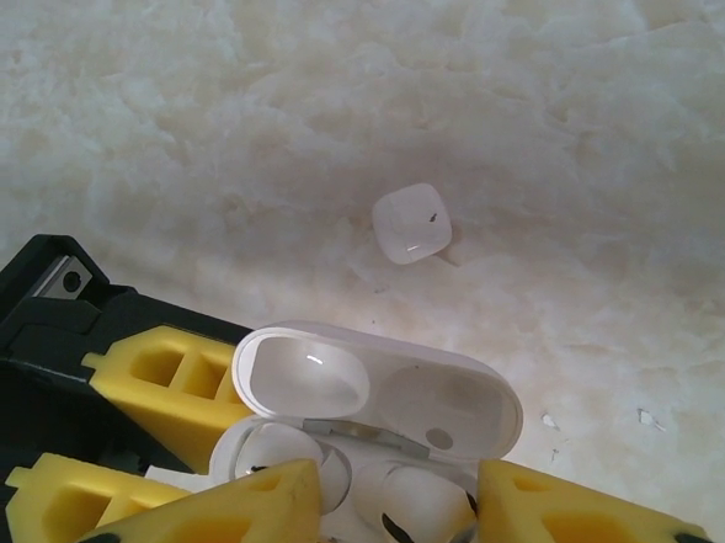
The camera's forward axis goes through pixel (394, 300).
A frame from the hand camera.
Input: With x right, y down, z forward as the camera axes, give the position of the lid relative to the gripper's fingertips in inches.
Output: (-0.8, -0.8, 0.3)
Input: Relative to the point where the closed fingertips meet, find the position of the earbud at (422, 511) along the camera axes x right, y down, z forward. Give the answer in inches.
Output: (0.2, 0.2, 0.0)
